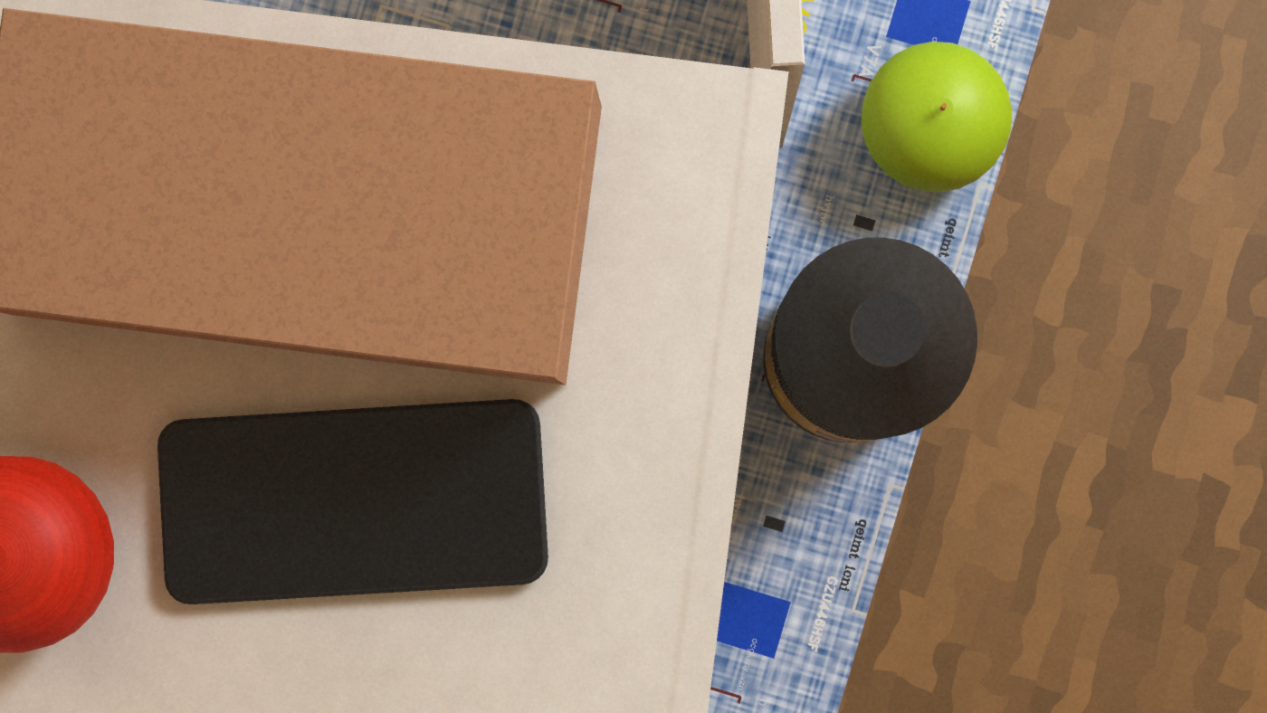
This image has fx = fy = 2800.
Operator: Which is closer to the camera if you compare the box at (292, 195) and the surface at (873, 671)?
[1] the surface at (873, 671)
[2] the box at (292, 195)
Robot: 2
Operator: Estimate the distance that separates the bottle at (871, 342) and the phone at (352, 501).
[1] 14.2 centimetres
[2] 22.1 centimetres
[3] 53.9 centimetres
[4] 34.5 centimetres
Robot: 2
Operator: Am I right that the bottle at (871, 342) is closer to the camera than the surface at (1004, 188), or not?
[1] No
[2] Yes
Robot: 2
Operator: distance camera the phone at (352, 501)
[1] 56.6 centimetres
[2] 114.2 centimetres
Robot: 2
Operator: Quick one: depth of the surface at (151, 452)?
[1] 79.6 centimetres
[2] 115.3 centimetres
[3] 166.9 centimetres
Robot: 2
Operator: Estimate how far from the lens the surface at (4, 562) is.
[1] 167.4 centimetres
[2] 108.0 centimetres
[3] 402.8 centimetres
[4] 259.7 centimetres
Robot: 2
